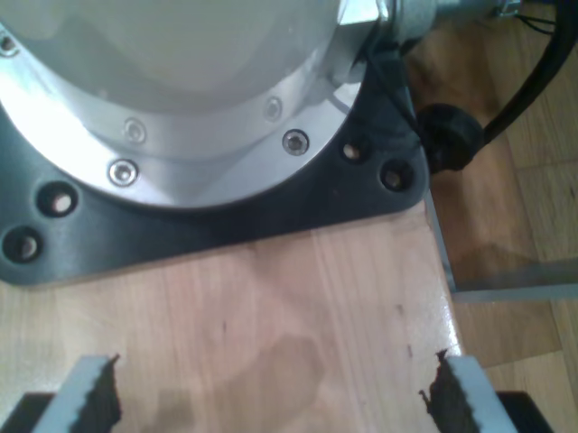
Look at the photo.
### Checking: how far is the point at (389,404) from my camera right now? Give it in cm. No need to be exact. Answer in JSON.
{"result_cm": 18}

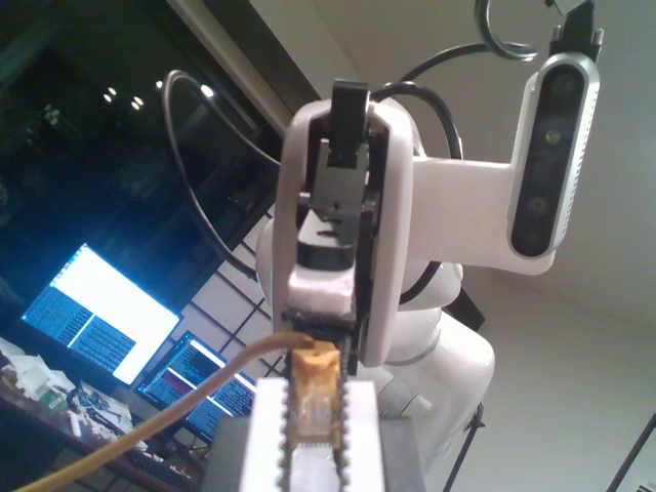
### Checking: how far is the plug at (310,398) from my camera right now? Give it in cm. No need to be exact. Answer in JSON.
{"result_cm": 12}

